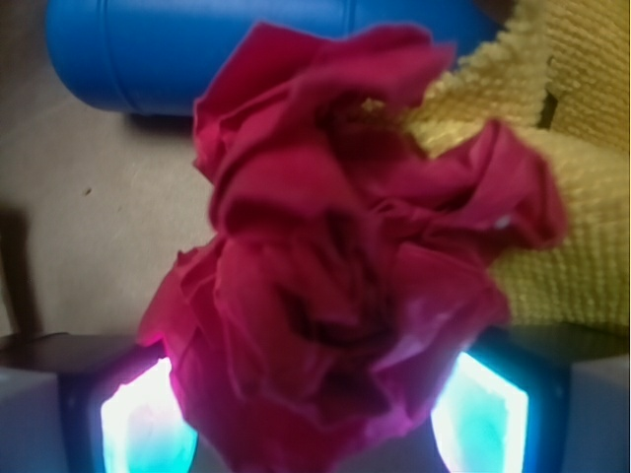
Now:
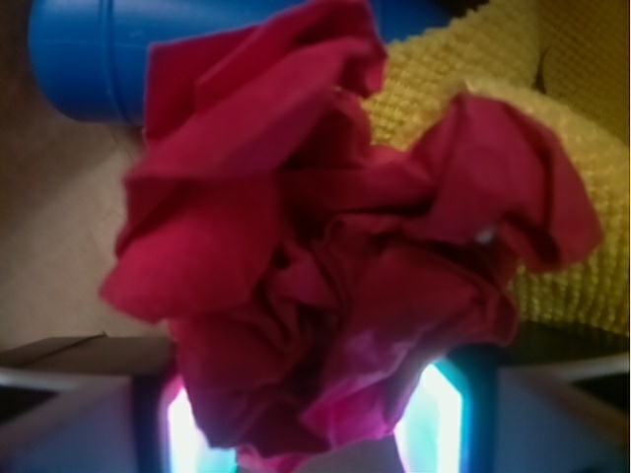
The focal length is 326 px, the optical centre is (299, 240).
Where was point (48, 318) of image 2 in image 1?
[38, 173]
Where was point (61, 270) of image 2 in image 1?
[59, 130]
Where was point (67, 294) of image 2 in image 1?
[60, 152]
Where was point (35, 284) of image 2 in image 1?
[33, 141]
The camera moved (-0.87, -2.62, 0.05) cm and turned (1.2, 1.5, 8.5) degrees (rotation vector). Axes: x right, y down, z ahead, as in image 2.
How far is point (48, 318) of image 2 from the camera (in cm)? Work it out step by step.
Match in image 1: (38, 173)
Lens distortion: too large to triangulate
Depth by eye ≈ 8.1 cm
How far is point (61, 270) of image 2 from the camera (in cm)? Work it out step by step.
Match in image 1: (59, 130)
Lens distortion: too large to triangulate
Depth by eye ≈ 8.3 cm
